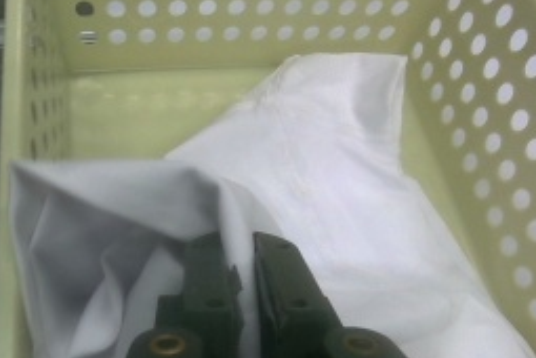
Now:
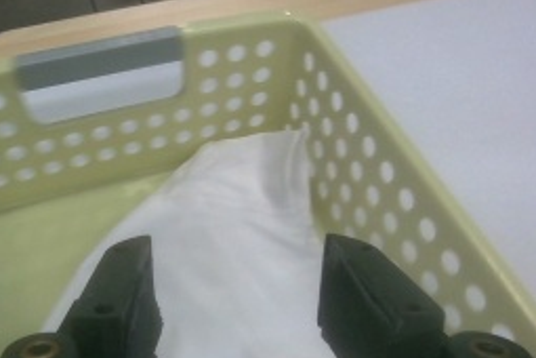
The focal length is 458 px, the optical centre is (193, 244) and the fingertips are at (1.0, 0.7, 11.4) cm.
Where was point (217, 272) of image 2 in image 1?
[305, 193]
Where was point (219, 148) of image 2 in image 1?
[314, 63]
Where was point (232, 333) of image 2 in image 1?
[321, 257]
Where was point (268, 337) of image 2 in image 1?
[358, 266]
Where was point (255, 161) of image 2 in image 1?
[350, 82]
